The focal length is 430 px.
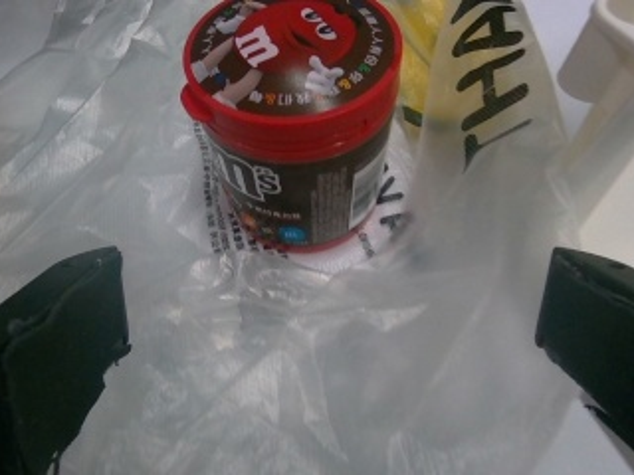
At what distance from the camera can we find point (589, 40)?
0.12 m

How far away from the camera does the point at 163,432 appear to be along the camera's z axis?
0.11 m

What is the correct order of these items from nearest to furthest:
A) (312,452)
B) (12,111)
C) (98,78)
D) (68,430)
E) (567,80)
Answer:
1. (68,430)
2. (312,452)
3. (567,80)
4. (12,111)
5. (98,78)

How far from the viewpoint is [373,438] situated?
0.11 meters

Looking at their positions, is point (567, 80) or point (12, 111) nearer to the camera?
point (567, 80)

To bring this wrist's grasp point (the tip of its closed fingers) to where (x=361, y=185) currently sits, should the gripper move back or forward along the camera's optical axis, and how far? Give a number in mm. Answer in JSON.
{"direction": "forward", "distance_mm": 31}

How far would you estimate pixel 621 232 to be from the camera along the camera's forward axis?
0.17m

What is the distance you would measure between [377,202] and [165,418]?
0.12 meters

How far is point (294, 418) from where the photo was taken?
0.378 feet

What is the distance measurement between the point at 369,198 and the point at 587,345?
91 millimetres

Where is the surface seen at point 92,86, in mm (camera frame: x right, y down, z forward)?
(-100, -68, 185)

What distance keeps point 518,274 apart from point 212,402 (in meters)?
0.09

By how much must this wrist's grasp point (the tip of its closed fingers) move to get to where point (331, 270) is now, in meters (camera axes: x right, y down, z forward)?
(0.003, 0.006, 0.054)

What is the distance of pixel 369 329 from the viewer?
0.13 metres

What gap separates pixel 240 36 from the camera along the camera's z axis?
12.2 centimetres

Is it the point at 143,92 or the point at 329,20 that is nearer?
the point at 329,20

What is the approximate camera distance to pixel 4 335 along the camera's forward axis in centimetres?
5.5

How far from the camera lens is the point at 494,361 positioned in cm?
10.7

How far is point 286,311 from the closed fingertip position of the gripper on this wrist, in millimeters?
34

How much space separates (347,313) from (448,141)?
83mm

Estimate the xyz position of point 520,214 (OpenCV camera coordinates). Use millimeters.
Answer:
(57, -6, 126)

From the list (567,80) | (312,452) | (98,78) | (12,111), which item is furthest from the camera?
(98,78)

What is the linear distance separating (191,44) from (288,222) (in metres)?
0.06

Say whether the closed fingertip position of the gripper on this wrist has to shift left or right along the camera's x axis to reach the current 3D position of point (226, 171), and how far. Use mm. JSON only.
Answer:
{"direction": "left", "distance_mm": 32}

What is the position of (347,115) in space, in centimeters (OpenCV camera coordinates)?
(0.8, -3.2, 11.2)

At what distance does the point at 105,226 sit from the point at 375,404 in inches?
3.99

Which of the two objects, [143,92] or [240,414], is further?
[143,92]
